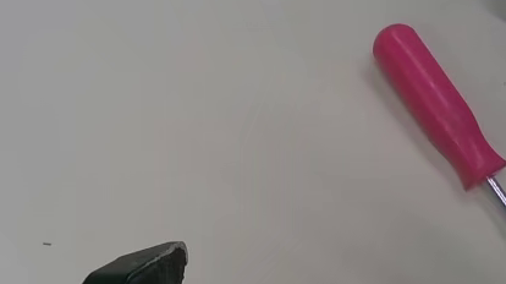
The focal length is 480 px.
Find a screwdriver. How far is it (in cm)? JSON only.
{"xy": [444, 118], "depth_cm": 21.3}
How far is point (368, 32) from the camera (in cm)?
24.6
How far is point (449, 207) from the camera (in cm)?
21.9
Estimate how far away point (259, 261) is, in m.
0.22
